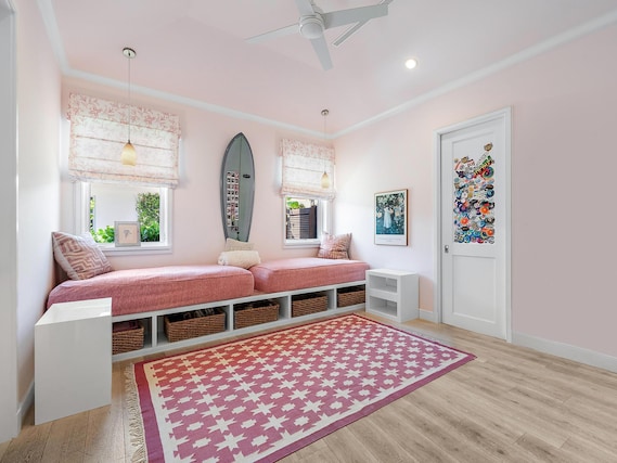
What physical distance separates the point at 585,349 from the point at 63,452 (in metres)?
3.59

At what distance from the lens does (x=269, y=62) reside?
308cm

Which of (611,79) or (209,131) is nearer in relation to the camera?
(611,79)

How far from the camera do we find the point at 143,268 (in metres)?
3.26

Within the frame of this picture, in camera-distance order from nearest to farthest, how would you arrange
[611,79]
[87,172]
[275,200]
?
[611,79]
[87,172]
[275,200]

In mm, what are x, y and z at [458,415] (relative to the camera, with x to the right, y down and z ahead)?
(881, 1085, 1704)

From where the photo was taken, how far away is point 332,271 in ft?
12.4

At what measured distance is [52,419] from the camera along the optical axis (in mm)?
1675

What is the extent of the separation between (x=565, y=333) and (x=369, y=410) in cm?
199

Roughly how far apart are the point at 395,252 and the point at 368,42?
247 cm

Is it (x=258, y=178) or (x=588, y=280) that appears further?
(x=258, y=178)

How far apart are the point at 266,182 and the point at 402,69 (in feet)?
7.41

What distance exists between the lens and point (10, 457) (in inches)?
55.3

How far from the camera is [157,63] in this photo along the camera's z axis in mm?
2964

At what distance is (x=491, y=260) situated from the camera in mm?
3013

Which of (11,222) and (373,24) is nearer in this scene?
(11,222)

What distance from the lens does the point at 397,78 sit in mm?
3367

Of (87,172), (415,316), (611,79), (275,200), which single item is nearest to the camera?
(611,79)

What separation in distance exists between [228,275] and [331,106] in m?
2.68

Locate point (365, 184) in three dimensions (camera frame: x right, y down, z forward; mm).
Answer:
(870, -705, 4394)

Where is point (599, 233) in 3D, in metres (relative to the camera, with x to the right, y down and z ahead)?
(2.33, 0.02, 2.32)

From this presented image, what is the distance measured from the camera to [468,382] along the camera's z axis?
2.09m

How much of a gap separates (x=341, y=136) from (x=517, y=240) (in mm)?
3042
